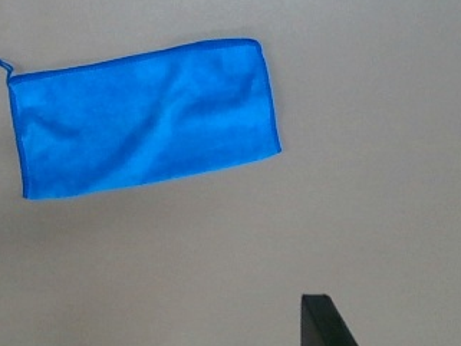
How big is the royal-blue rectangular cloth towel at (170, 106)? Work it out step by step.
Real size ~ 29.4 cm
Endpoints: (14, 131), (271, 90)
Size in pixels = sqrt((271 - 14)**2 + (131 - 90)**2) = 260 px
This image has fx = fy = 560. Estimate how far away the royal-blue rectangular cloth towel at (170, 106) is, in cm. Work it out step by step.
Depth = focal length * real size / size in pixels = 560 * 29.4 / 260 = 63.3 cm
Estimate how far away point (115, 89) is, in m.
0.628
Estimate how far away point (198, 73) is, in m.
0.623
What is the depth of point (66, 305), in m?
0.661
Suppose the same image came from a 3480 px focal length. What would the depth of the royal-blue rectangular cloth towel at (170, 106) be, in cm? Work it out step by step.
Depth = focal length * real size / size in pixels = 3480 * 29.4 / 260 = 393.5 cm
